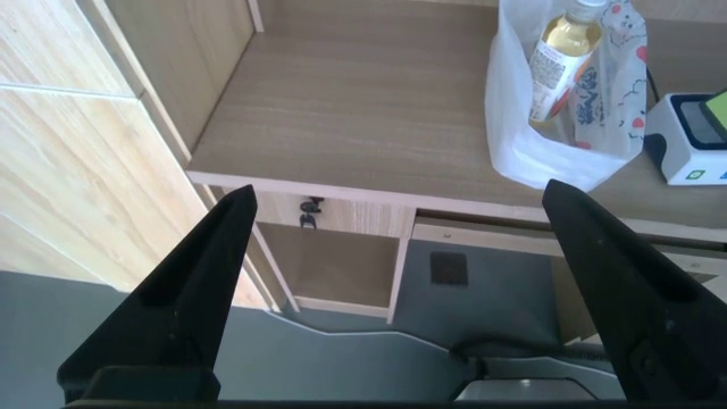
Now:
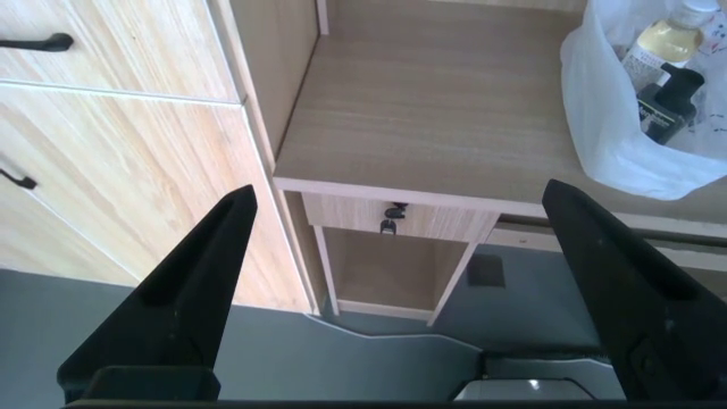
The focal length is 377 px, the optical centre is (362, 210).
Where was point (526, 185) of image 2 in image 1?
[438, 180]
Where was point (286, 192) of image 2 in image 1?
[211, 187]
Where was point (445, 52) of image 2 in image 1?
[377, 49]
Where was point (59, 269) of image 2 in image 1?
[20, 266]
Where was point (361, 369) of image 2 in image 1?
[319, 366]
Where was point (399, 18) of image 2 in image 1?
[337, 16]
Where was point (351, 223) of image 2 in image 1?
[277, 218]
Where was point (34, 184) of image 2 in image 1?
out of view
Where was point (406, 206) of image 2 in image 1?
[321, 200]
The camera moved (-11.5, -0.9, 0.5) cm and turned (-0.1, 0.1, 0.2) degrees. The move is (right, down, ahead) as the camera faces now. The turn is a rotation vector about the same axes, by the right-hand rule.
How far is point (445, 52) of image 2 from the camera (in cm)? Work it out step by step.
Same point in image 1: (377, 49)
Lens distortion: small
Without the rotation = (377, 49) rotated by (0.1, -0.1, -0.2) degrees = (376, 48)
Shift in x = 376 - 445 = -69 px
Pixels from centre = 376 - 362 = 14 px
Depth = (focal length · move right - pixels from centre · move ahead) / shift = (377 · (-11.5) - 14 · 0.5) / (-69) = (-4335.5 - 7) / (-69) = -4342.5 / (-69) = 62.9 cm
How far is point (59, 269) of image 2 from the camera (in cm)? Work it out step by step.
Same point in image 1: (20, 266)
Lens distortion: small
Without the rotation = (20, 266) rotated by (0.1, -0.1, -0.2) degrees = (19, 267)
Shift in x = 19 - 59 = -40 px
Pixels from centre = 19 - 362 = -343 px
Depth = (focal length · move right - pixels from centre · move ahead) / shift = (377 · (-11.5) - (-343) · 0.5) / (-40) = (-4335.5 - (-171.5)) / (-40) = -4164 / (-40) = 104.1 cm
